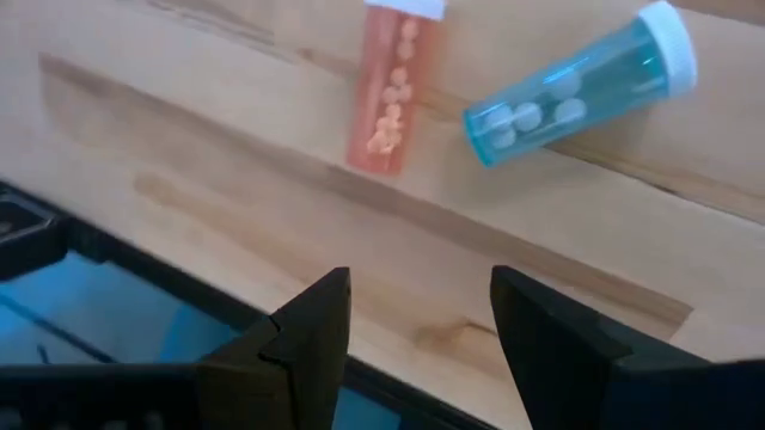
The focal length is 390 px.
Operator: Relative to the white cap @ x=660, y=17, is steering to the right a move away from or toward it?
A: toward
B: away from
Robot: A
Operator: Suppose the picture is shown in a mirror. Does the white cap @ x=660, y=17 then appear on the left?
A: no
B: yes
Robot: B
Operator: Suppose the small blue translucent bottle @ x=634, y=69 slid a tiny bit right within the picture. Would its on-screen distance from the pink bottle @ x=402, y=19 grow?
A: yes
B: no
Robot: A
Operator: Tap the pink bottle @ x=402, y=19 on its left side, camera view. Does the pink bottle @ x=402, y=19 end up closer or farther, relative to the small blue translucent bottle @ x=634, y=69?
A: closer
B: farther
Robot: A
